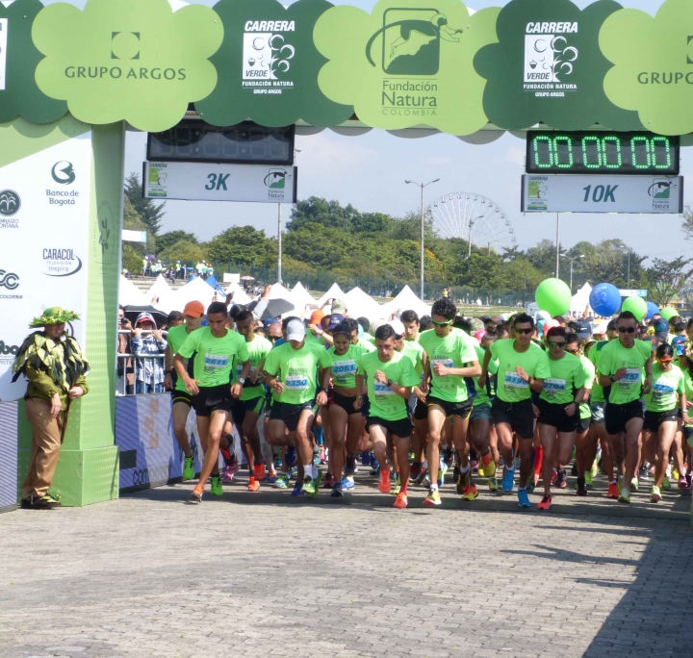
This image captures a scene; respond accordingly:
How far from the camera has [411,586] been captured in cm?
738

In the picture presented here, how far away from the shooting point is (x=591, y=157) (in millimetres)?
11570

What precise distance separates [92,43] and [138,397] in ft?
13.0

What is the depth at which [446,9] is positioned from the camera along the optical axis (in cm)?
1133

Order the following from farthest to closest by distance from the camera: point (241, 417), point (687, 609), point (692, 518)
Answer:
point (241, 417)
point (692, 518)
point (687, 609)

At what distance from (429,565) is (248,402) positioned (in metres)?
5.23

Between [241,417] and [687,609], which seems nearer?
[687,609]

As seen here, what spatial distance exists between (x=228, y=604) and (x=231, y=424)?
5.52 m

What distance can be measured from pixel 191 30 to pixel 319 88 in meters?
1.49

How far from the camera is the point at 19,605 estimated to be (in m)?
6.68

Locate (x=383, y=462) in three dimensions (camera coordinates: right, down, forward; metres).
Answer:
(0.39, 1.40, 11.58)

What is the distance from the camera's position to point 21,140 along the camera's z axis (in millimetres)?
11602

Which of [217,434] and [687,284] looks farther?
[687,284]

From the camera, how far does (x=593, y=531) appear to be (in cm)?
1016

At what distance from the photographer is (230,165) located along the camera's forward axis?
38.8 ft

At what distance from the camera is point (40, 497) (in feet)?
36.4

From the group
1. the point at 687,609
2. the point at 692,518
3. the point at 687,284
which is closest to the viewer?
the point at 687,609

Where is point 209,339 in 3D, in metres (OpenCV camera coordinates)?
(-1.49, 0.11, 11.95)

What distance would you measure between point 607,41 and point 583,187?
4.90 feet

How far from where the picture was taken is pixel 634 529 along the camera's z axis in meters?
10.3

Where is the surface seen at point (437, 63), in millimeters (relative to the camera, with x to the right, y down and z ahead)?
(942, -2745, 11391)

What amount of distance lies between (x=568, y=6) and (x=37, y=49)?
553 centimetres
